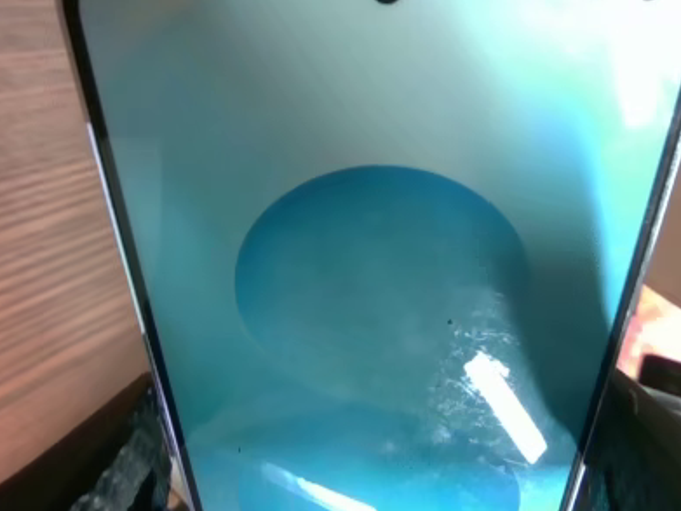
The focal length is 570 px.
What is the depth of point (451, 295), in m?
0.084
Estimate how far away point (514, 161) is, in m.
0.074
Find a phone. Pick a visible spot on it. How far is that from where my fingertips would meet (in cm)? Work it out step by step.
Where the fingertips would meet: at (373, 400), depth: about 9.5 cm
Phone: at (391, 100), depth: about 7.1 cm
Ahead = object depth - fingertip depth = 7.1 - 9.5 = -2.4 cm
Right of the fingertips: about 0.2 cm
Down from the fingertips: about -4.6 cm
Straight-line distance = sqrt(ahead^2 + right^2 + down^2) = sqrt((-2.4)^2 + 0.2^2 + (-4.6)^2) = 5.2 cm
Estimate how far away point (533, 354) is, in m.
0.088
